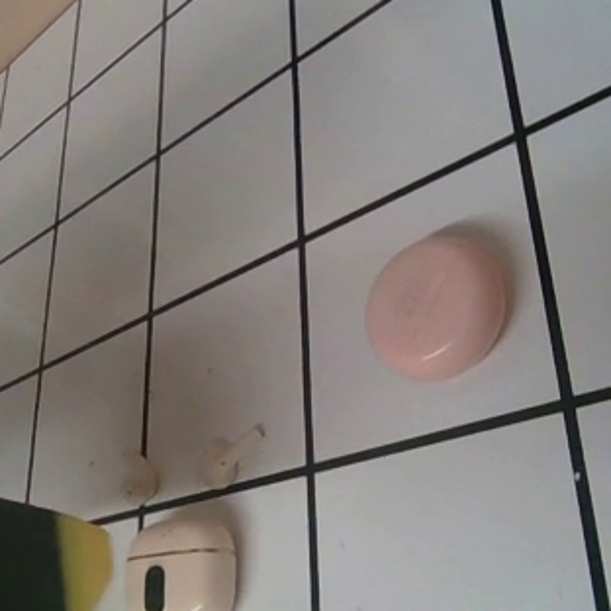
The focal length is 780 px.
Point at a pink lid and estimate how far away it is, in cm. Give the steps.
Position in the image: (437, 298)
Edge pixels: (384, 361), (491, 254)
Apparent size = √((491 - 384)² + (361 - 254)²) = 151 px
Real size ≈ 4.9 cm
Distance = focal length · real size / apparent size = 780 · 4.9 / 151 = 25.3 cm
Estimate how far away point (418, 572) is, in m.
0.250
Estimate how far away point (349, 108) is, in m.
0.333
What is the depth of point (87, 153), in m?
0.489
